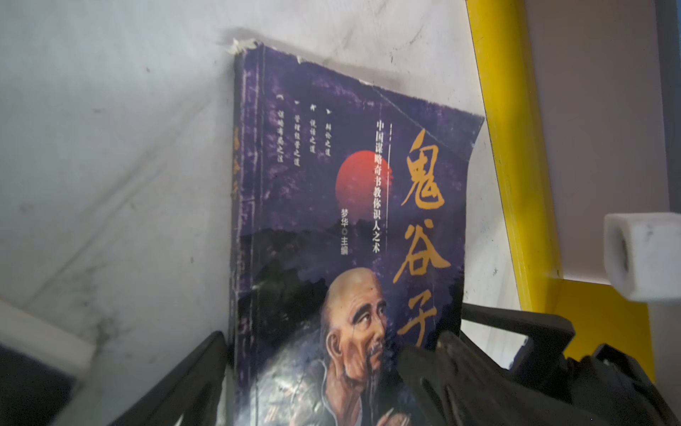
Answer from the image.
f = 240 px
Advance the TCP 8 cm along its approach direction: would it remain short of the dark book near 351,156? Nope.
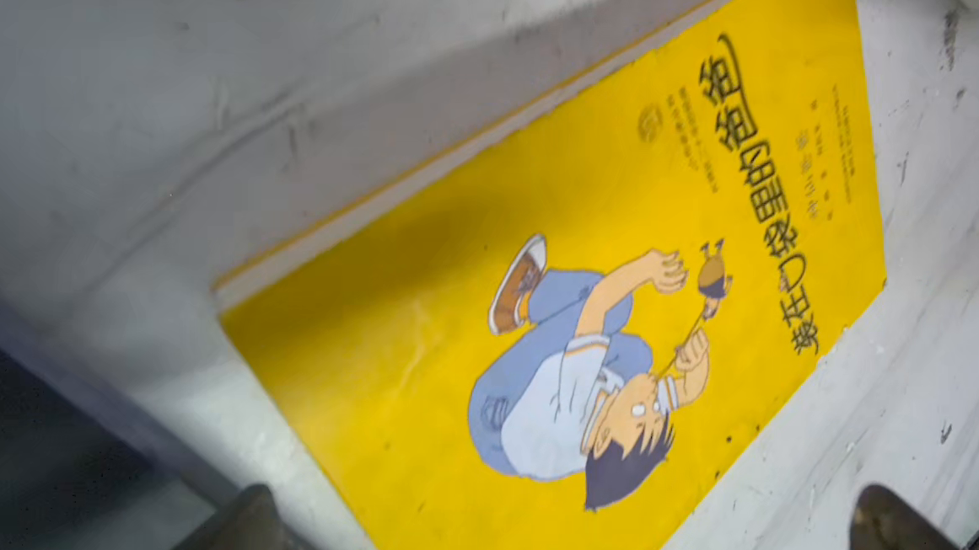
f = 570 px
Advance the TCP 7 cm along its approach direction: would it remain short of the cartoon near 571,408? Nope.
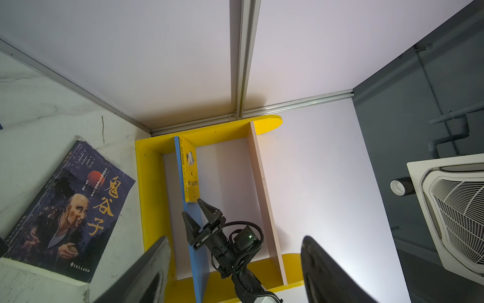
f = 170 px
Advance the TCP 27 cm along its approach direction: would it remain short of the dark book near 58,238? Nope.
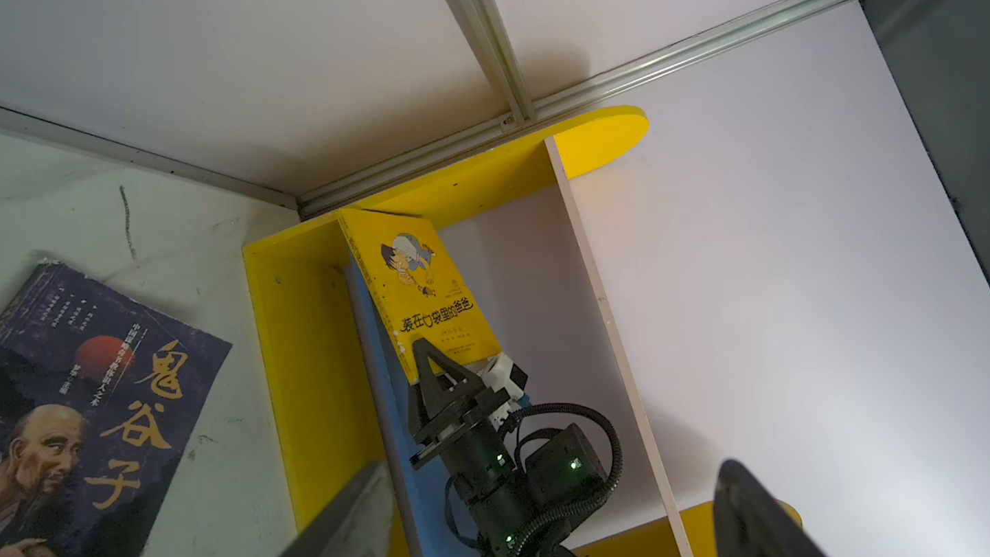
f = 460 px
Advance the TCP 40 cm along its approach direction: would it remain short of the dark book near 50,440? Nope.
